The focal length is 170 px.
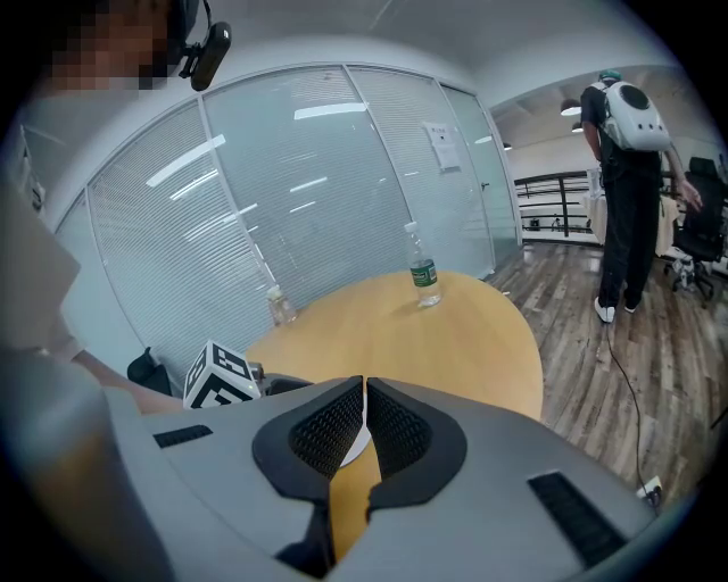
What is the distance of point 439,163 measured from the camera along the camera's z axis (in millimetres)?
1247

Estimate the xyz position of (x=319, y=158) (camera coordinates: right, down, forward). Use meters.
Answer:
(-0.288, -0.817, 0.887)

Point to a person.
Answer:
(626, 193)

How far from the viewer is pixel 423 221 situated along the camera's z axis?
127.8 cm

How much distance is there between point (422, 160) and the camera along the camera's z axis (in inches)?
46.29

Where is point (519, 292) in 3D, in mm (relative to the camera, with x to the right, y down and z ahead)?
(1528, 19, 1379)

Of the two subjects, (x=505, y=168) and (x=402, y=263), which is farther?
(x=505, y=168)

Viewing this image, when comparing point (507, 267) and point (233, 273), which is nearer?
point (233, 273)

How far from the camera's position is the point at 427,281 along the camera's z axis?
42.6 centimetres

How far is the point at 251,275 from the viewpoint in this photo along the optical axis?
0.875m

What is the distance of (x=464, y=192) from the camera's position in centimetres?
142.8

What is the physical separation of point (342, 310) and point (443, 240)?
1.181 metres

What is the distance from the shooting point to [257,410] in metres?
0.058

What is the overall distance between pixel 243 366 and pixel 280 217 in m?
0.926

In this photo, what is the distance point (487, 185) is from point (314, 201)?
196.3cm

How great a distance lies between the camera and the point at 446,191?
1330 millimetres

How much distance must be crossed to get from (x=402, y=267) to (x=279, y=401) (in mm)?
1267

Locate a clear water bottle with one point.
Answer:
(423, 273)

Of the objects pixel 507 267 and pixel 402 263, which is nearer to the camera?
pixel 402 263
